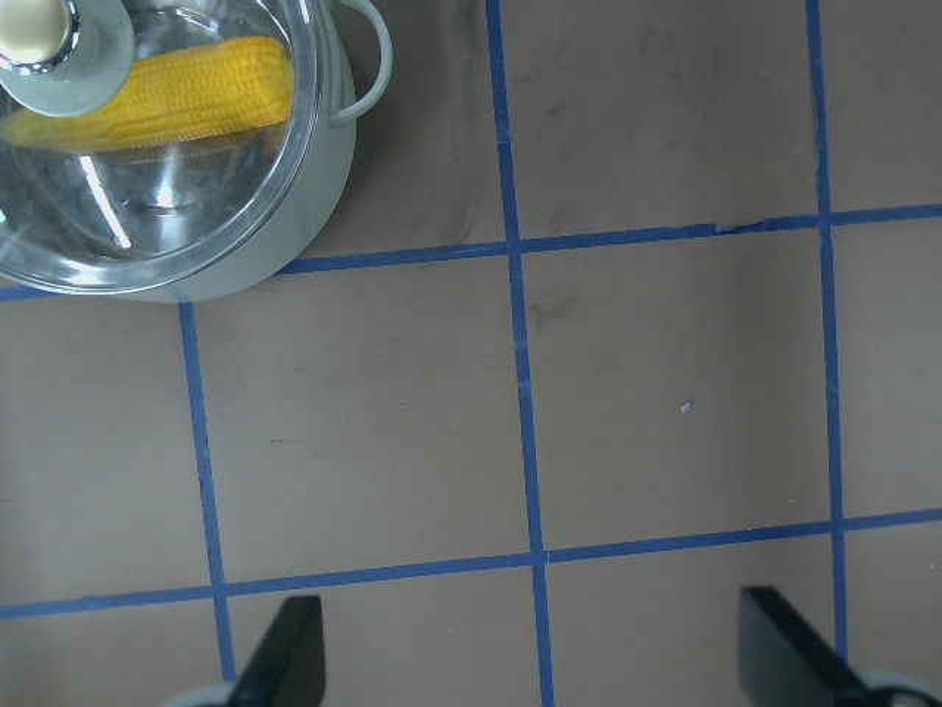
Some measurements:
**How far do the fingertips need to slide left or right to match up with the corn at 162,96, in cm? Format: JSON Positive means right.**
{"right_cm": -19.5}

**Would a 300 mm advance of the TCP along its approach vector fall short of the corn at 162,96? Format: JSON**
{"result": false}

